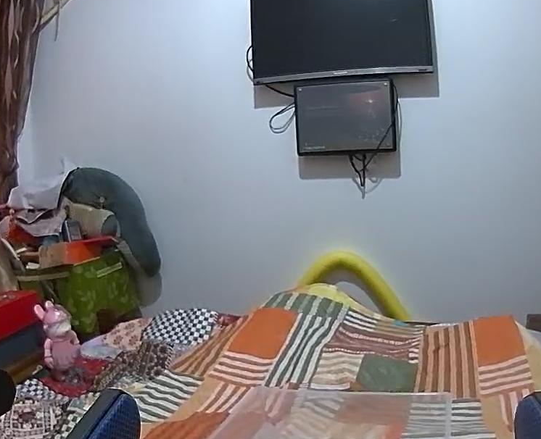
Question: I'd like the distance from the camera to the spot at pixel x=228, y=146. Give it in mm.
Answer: ~1931 mm

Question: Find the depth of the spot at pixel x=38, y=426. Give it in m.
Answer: ~0.822 m

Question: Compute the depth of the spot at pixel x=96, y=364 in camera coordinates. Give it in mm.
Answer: ~1176 mm

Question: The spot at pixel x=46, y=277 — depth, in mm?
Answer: ~1726 mm

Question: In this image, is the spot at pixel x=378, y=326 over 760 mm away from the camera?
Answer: yes

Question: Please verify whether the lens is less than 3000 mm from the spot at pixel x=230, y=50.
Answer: yes

